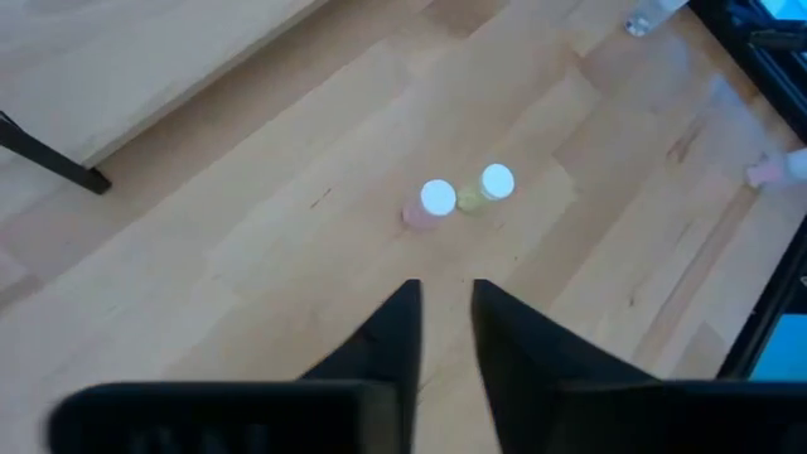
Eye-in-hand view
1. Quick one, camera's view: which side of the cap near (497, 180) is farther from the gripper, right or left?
Right
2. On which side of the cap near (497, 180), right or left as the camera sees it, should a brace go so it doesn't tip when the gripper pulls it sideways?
Left
